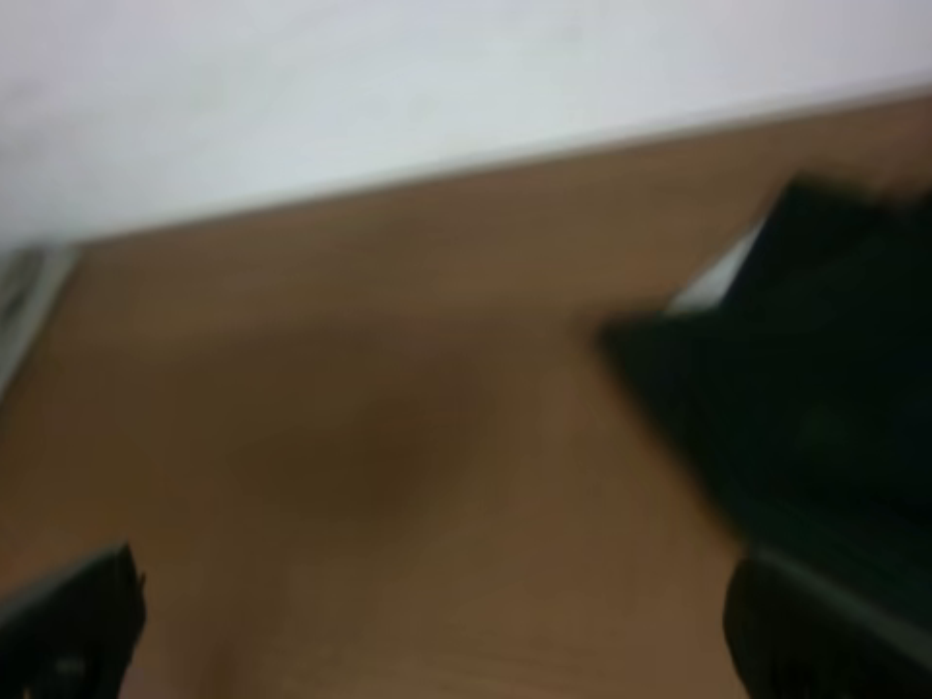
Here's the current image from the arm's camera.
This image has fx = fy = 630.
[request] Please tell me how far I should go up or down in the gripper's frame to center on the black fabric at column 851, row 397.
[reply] The gripper should go 10.0 centimetres down.
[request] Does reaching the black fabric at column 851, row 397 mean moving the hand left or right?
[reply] The black fabric at column 851, row 397? right.
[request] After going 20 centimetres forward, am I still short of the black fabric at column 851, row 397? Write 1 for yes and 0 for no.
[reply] 1
